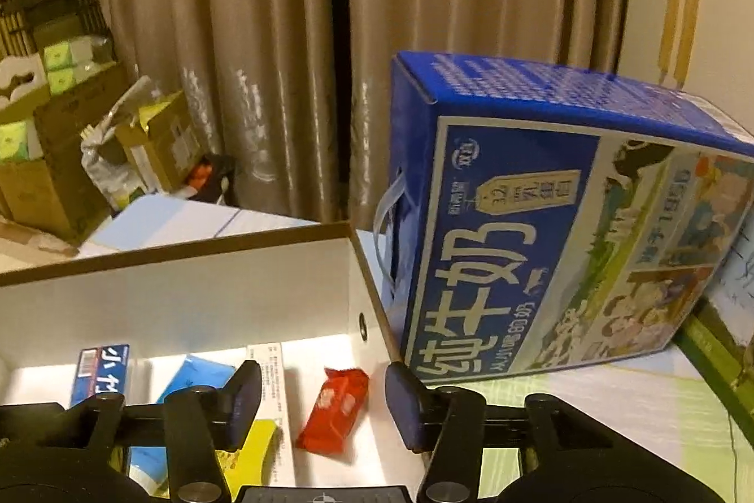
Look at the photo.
**Question:** Planning a pinch grasp: is the red snack packet narrower than the 70 millimetres finger gap?
[A] Yes
[B] No
**Answer:** [A]

**Question:** How far is it from the red snack packet at x=341, y=397 over to the box at x=567, y=211?
[A] 322 millimetres
[B] 562 millimetres
[C] 185 millimetres
[D] 978 millimetres
**Answer:** [C]

**Question:** Tell me the distance from the viewpoint to the red snack packet.
[A] 417 millimetres
[B] 185 millimetres
[C] 278 millimetres
**Answer:** [C]

